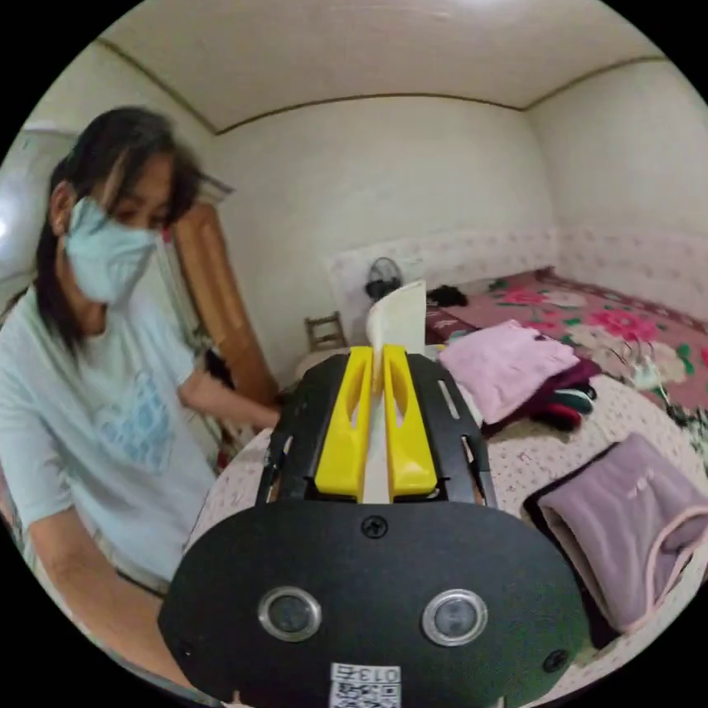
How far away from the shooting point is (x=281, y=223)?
1.51m

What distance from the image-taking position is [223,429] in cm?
92.7

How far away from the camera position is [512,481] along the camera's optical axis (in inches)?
14.54

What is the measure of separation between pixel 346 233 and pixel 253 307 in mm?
921

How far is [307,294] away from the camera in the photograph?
1.73 m

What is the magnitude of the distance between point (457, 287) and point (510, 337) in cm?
136.2

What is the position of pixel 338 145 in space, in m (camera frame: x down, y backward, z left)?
(-1.528, -1.301, 0.144)

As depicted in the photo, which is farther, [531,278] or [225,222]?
[531,278]

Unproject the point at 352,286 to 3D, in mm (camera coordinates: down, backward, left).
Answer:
(-515, -1726, 14)

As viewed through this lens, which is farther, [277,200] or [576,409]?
[277,200]

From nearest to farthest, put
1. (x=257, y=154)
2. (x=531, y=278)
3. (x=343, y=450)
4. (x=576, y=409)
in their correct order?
(x=343, y=450), (x=576, y=409), (x=257, y=154), (x=531, y=278)

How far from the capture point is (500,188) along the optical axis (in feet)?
4.70

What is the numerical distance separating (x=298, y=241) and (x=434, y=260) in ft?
3.49

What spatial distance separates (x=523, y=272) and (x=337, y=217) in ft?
5.69

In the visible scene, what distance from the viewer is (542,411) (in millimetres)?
444

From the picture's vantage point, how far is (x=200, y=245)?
1170 millimetres

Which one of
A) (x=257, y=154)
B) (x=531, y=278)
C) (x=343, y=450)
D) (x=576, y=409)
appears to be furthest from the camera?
(x=531, y=278)

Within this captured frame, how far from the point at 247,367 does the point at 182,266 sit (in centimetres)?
83.8

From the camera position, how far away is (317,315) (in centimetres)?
180.1

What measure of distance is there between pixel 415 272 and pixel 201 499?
182.8 cm

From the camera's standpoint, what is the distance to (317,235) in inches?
61.52

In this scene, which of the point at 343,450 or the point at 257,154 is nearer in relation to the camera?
the point at 343,450

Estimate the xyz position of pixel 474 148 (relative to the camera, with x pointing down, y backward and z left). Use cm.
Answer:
(-170.5, -129.7, -97.0)
